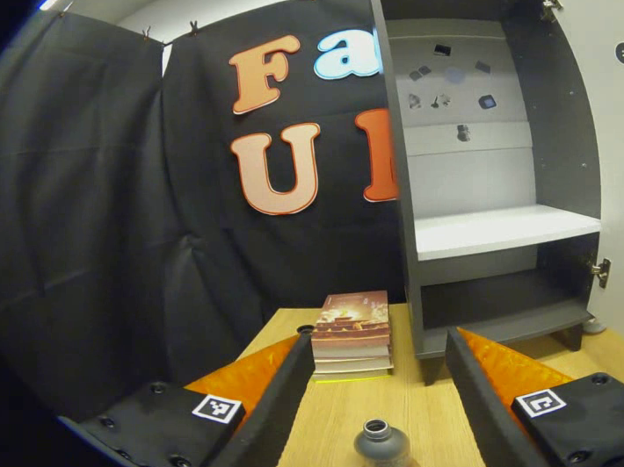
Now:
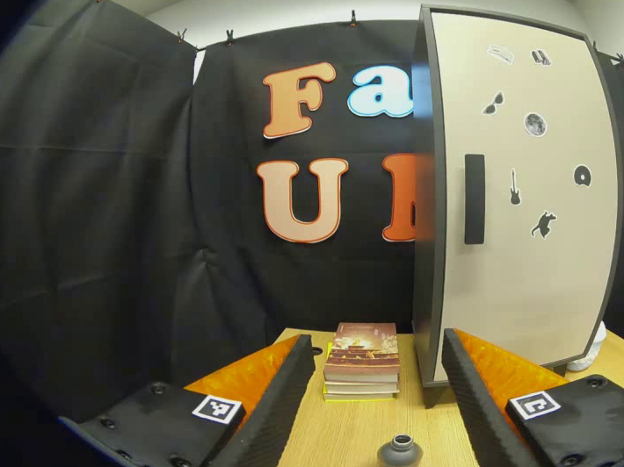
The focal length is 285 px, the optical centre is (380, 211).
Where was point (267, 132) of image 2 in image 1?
[236, 109]
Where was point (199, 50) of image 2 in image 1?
[165, 45]
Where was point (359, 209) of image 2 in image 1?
[336, 172]
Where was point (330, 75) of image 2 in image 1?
[295, 46]
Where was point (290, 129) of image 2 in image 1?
[259, 102]
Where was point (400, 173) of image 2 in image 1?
[374, 129]
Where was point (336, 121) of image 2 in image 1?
[304, 88]
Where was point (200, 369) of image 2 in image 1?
[198, 365]
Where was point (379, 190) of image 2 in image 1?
[354, 149]
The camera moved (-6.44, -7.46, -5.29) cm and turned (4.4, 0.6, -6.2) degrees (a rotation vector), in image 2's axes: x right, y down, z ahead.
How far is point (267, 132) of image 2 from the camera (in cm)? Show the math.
Same point in image 1: (236, 109)
Lens distortion: too large to triangulate
Estimated depth ≈ 93.4 cm
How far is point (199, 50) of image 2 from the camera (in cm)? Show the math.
Same point in image 1: (165, 45)
Lens distortion: too large to triangulate
Estimated depth ≈ 85.4 cm
